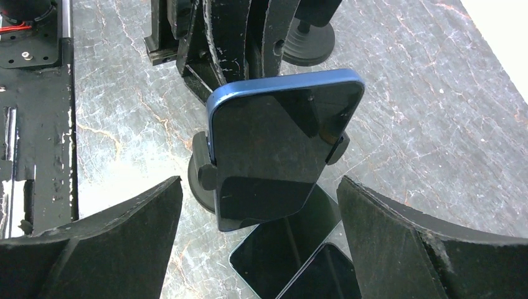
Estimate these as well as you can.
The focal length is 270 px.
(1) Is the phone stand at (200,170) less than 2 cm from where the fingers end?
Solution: no
